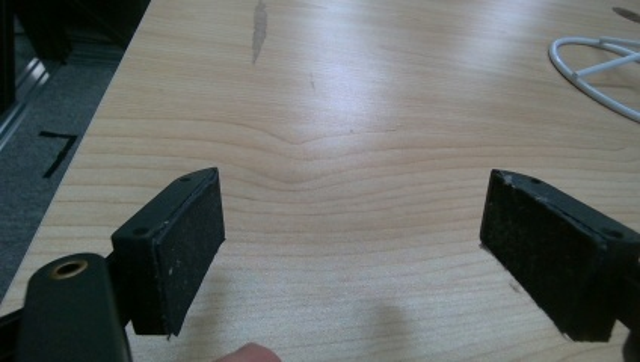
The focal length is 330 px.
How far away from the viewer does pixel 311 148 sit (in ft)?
0.522

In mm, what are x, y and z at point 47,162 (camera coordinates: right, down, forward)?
(-683, -48, 813)

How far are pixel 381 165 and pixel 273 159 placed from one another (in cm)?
5.2

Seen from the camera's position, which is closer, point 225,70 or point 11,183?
point 225,70

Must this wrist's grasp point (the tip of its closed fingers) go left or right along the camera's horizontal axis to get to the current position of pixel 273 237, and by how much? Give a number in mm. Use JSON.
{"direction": "left", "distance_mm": 28}

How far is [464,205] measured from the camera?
15.3 centimetres

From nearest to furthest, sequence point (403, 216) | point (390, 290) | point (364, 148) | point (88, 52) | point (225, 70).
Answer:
point (390, 290) → point (403, 216) → point (364, 148) → point (225, 70) → point (88, 52)

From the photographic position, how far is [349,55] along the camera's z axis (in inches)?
8.74

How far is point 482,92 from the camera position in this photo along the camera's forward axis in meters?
0.222

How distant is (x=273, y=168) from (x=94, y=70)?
119.9 cm

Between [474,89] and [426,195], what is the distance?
11.4 centimetres

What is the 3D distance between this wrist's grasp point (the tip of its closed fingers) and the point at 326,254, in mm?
30

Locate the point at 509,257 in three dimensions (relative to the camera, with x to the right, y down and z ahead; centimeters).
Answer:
(5.1, 2.1, 8.9)

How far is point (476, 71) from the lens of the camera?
0.788 ft

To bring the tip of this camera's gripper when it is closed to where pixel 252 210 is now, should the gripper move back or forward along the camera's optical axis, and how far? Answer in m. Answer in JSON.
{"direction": "forward", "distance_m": 0.020}

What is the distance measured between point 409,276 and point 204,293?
0.074 meters

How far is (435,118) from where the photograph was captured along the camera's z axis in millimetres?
193

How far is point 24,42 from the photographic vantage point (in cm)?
99.6

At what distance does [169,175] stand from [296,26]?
154 millimetres

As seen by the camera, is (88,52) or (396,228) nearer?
(396,228)

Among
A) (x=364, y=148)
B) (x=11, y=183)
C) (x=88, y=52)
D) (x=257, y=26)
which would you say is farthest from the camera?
(x=88, y=52)

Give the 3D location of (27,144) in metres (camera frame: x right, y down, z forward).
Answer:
(-0.751, -0.096, 0.836)

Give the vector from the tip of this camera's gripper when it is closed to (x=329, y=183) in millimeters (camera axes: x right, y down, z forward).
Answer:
(-6, -1, 36)

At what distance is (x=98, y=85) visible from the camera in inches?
39.79

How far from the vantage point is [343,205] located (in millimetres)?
141

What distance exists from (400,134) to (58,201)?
0.508ft
